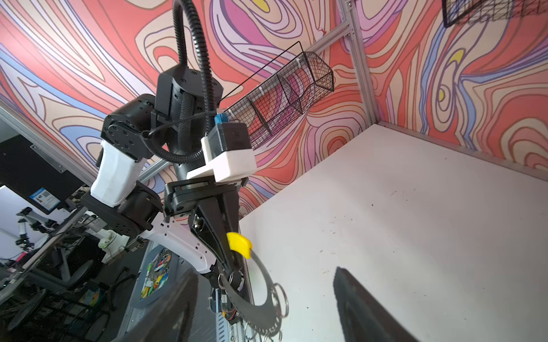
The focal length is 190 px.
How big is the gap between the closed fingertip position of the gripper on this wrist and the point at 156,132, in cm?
23.4

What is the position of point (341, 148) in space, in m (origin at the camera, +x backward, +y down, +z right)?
(-0.818, -0.086, 0.335)

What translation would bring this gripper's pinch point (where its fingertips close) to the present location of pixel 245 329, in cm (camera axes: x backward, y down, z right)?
(-40.9, 34.2, -4.3)

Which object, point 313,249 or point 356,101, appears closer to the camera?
point 313,249

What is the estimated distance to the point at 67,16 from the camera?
1.640 ft

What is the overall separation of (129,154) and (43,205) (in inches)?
26.07

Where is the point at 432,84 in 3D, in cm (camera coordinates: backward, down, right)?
(-55.6, -23.5, 49.2)

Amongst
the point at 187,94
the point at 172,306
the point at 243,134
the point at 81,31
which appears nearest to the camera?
the point at 172,306

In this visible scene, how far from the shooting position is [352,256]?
19.46 inches

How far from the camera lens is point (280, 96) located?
723 millimetres

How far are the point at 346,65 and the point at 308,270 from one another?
2.304 feet

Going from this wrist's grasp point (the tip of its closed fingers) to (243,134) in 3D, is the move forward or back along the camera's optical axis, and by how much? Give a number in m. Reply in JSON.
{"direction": "forward", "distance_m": 0.079}

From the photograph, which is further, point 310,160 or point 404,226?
point 310,160

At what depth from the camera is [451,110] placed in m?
0.541

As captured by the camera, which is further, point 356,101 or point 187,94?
point 356,101

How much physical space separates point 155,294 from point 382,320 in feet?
2.995

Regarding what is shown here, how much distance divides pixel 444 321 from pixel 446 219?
20.6cm

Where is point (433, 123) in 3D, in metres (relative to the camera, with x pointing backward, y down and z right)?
(-0.614, -0.142, 0.548)

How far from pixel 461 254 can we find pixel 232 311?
1.819 feet

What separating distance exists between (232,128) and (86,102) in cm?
67.8

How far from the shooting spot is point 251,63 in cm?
65.1

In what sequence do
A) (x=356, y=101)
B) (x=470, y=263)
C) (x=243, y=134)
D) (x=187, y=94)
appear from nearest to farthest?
(x=243, y=134) < (x=187, y=94) < (x=470, y=263) < (x=356, y=101)

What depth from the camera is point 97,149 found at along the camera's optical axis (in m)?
0.642

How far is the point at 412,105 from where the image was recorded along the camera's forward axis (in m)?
0.652

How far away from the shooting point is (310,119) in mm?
797

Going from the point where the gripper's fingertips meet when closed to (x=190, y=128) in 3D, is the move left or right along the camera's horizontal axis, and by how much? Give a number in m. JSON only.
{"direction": "left", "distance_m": 0.088}

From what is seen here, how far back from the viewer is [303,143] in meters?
0.834
